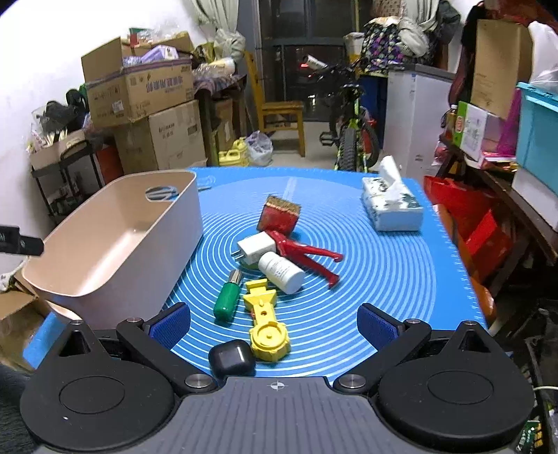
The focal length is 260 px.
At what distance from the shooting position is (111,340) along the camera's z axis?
0.074 m

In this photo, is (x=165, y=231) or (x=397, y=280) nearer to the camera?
(x=165, y=231)

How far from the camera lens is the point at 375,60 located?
1.559 m

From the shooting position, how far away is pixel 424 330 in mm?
78

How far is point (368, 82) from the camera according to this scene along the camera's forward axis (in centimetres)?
176.4

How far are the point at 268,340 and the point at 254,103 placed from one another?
203.8cm

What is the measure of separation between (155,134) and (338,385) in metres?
1.122

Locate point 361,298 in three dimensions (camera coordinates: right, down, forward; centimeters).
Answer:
(11.3, 7.3, 33.5)

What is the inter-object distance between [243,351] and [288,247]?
0.171 meters

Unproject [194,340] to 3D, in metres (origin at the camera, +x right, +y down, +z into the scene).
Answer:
(-0.103, 0.118, 0.293)

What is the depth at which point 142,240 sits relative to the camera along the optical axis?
0.260 meters

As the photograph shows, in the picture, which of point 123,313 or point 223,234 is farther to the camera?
point 223,234

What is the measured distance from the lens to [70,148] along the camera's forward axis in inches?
29.76

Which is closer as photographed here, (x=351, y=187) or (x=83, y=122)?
(x=351, y=187)

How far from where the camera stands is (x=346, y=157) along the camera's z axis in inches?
33.15

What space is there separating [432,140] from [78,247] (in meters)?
1.632

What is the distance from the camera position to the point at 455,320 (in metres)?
0.284
